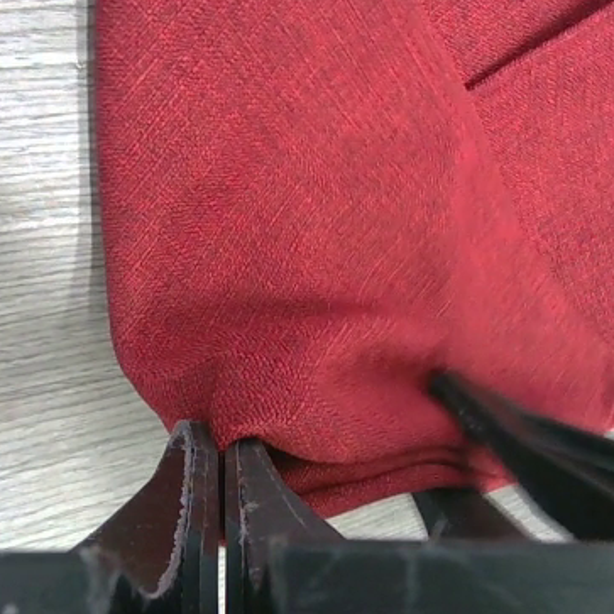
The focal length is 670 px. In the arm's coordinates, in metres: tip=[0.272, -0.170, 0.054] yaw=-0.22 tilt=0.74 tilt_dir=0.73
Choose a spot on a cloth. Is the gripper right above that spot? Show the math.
Cloth: at (388, 166)
Where the gripper would land: (176, 408)
Error right in the image ≈ 0.073 m
Error up in the image ≈ 0.059 m
Image right, in the arm's axes = (cos(yaw), sin(yaw)) = (cos(-0.22), sin(-0.22)) = (0.976, -0.218)
Image up, in the arm's axes = (-sin(yaw), cos(yaw)) = (0.218, 0.976)
Move = error right * image right + error up * image up = 0.073 * (0.976, -0.218) + 0.059 * (0.218, 0.976) = (0.084, 0.042) m
Target = tip + move = (0.272, -0.170) + (0.084, 0.042) = (0.356, -0.128) m
Length of the move = sqrt(0.084^2 + 0.042^2) = 0.094 m
Lined up (within 0.02 m)? 0.094 >= 0.02, so no
